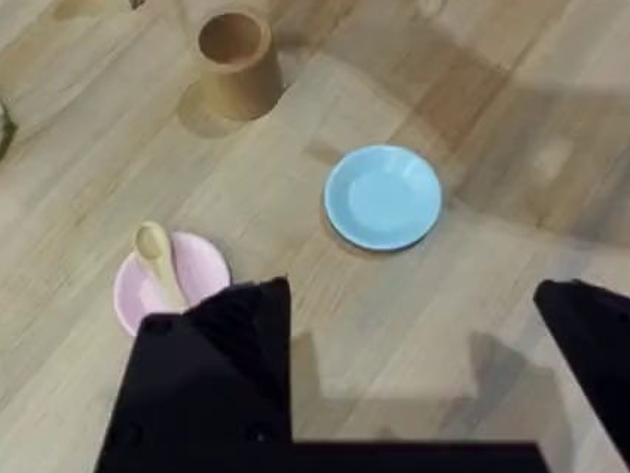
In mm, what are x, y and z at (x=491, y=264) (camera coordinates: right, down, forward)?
(117, 18, 365)

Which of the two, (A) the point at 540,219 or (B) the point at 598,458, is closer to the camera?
(B) the point at 598,458

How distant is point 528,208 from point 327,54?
19.4cm

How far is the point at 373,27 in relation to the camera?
1.452 feet

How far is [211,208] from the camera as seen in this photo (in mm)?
390

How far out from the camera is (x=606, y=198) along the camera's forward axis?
379 mm

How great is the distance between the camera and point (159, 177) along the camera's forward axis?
1.318 feet

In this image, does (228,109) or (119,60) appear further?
(119,60)

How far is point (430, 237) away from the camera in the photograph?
1.227ft

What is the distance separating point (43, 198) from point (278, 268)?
0.618 feet

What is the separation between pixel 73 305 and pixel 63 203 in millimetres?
82

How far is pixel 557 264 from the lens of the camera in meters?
0.363

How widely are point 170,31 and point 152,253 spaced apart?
0.666 ft

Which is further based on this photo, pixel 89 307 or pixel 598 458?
pixel 89 307

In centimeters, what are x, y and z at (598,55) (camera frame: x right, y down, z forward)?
(21.3, -13.6, 42.1)

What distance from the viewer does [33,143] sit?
1.373 feet

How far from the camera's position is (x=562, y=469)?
317 mm

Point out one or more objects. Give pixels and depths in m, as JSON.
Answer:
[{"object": "spoon", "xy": [161, 259], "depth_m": 0.360}, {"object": "pink plate", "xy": [131, 289], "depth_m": 0.363}]
